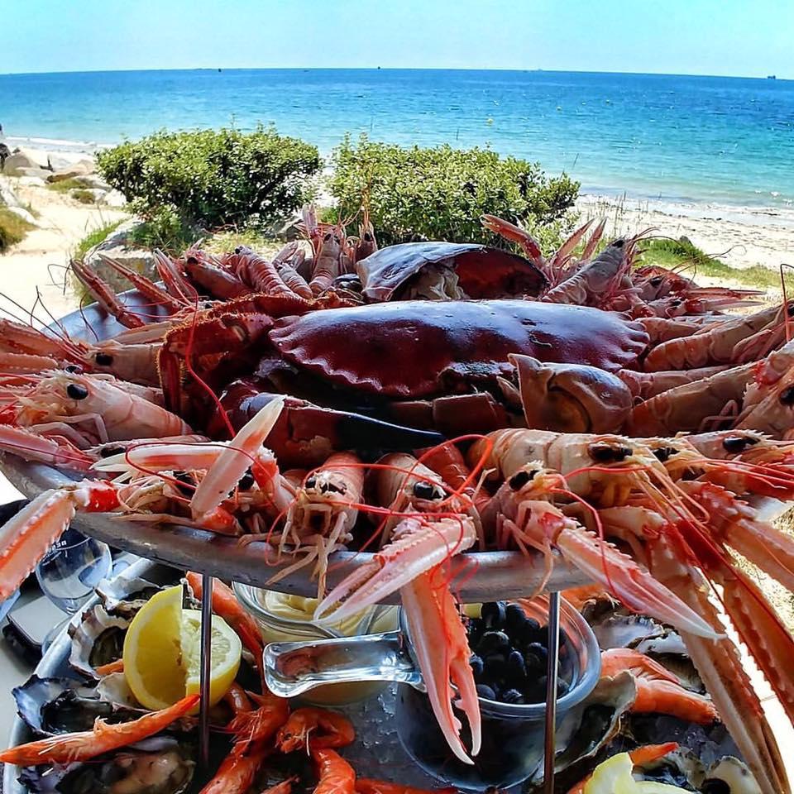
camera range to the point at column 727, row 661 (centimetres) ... 40
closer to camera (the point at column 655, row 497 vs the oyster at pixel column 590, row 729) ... point at column 655, row 497
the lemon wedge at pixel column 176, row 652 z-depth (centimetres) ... 56
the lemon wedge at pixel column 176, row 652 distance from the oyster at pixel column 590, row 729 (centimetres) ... 20
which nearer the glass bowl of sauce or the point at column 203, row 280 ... glass bowl of sauce
